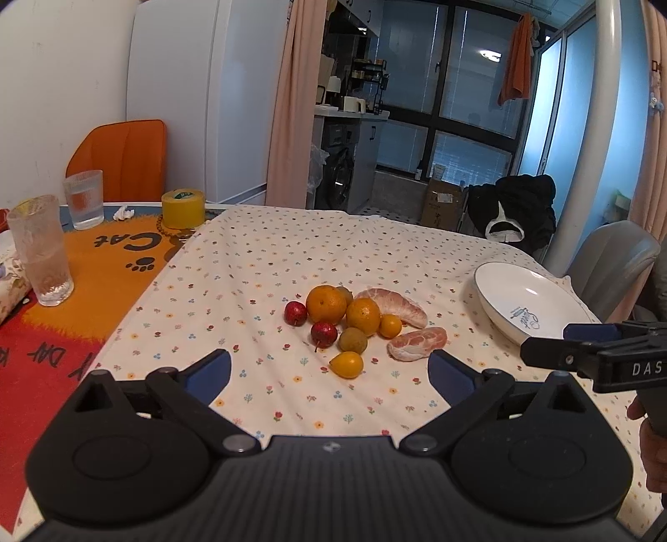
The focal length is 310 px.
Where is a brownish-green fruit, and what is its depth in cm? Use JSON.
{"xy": [353, 339], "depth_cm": 29.0}
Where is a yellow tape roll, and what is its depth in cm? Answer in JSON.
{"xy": [184, 204], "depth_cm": 46.8}
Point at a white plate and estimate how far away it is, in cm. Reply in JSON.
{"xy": [520, 299], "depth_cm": 41.6}
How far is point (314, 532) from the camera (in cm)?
3.7
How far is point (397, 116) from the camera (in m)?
2.585
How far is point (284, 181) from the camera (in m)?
1.285
